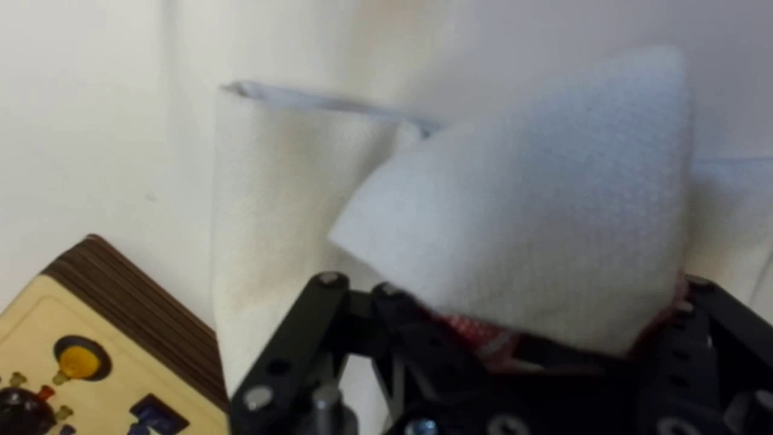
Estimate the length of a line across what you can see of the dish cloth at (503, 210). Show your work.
Actual size ~ 18.5 cm
Opposite edges: (212, 239), (748, 186)
Size in pixels = sqrt((748 - 212)**2 + (239 - 186)**2) = 539 px
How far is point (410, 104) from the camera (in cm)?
14.8
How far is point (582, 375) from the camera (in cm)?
9.9
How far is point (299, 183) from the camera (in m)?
0.15
